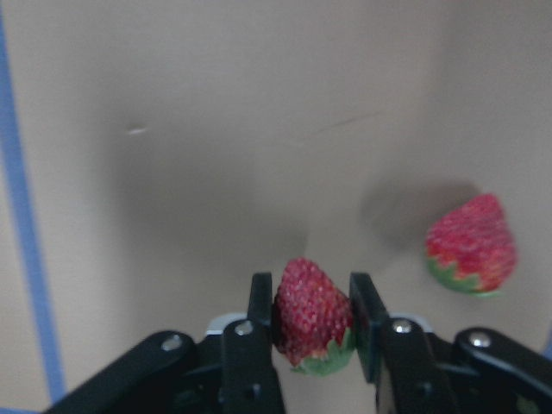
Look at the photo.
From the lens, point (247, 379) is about 86 millimetres away.
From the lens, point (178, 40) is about 125 millimetres away.
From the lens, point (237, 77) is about 129 millimetres away.
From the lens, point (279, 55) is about 126 millimetres away.
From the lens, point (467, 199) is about 143 millimetres away.
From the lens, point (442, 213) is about 146 millimetres away.
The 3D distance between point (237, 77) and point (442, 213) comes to 86 millimetres.
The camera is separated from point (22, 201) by 149 millimetres.
